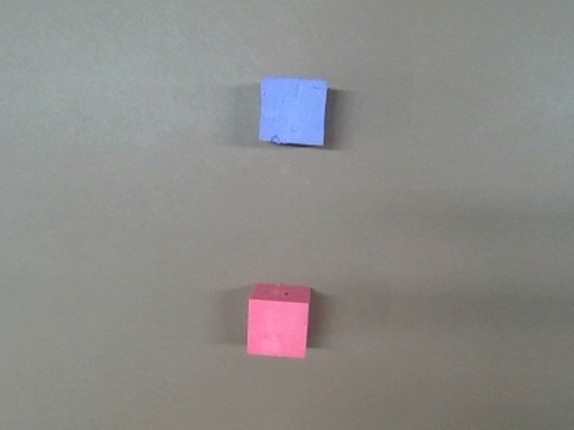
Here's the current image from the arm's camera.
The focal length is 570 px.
camera to the spot at <85, 309> distance pls
(in centimeters)
Around 63.8 cm.
From where this photo was taken, how far away is the spot at <183, 277>, in centimeters?
Looks like 62.5 cm.
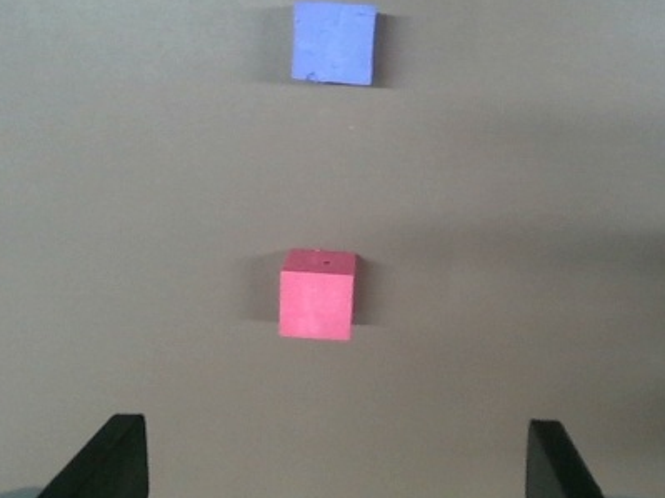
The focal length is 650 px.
camera to the spot at <145, 330> distance pls
(in centimeters)
Around 62.7 cm.
From where this photo was taken, how far away is the spot at <415, 427>, in centimeters?
Looks like 64.0 cm.
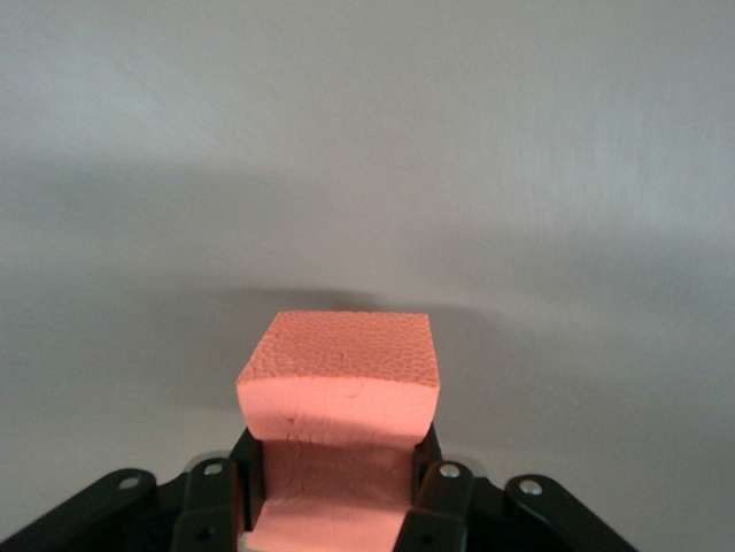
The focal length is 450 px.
camera to the spot at <535, 60> distance pls
(in centimeters)
Around 20.4 cm.
From where this photo was taken, how far away is the spot at <40, 82>, in centimeters?
Looks like 21.1 cm.
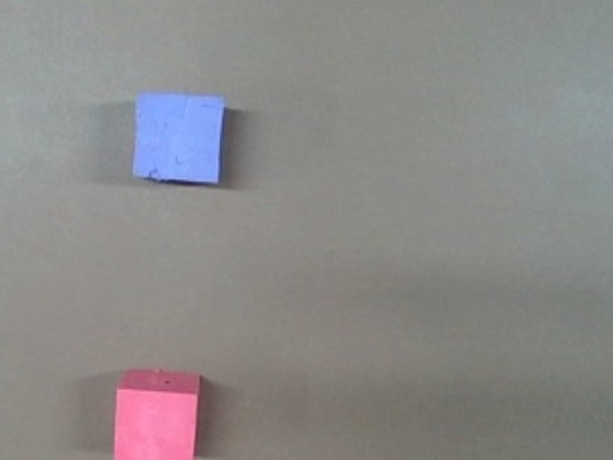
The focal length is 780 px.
camera to the spot at <597, 454> distance pls
(in centimeters)
Around 66.2 cm.
From where this photo was taken, how far away is the spot at <119, 103>, in centimeters?
Looks like 60.1 cm.
